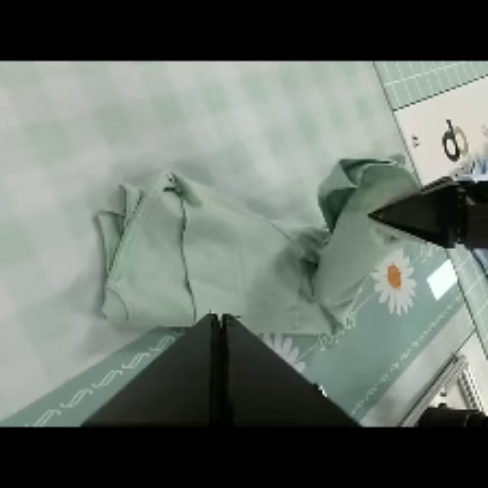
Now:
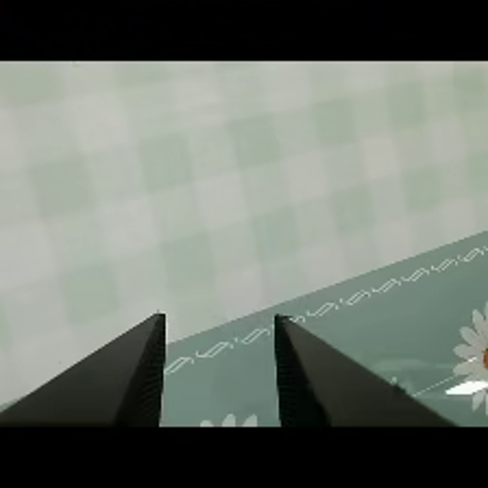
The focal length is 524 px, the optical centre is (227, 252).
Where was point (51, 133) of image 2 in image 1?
out of view
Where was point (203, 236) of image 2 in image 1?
out of view
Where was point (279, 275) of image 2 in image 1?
[57, 360]
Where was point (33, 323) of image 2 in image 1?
out of view
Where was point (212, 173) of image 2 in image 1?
out of view
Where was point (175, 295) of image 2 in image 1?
out of view
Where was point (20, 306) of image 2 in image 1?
out of view
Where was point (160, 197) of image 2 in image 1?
out of view
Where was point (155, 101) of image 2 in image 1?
out of view
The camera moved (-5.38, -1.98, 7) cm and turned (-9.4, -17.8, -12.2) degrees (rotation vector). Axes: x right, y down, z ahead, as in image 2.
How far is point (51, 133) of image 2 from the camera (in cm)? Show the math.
Match in image 1: out of view, so can't triangulate
Estimated depth ≈ 36.4 cm
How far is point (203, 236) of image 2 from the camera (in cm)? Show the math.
Match in image 1: out of view, so can't triangulate
Estimated depth ≈ 41.1 cm
